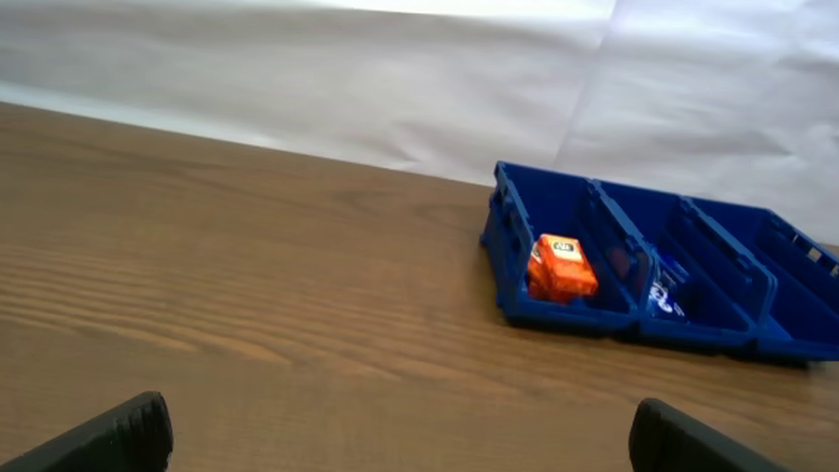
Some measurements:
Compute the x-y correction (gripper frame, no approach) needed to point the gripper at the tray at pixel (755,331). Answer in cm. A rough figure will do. Right: 27cm, down: 15cm
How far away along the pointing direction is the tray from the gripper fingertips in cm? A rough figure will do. 25cm
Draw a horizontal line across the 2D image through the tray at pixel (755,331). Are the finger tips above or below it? Below
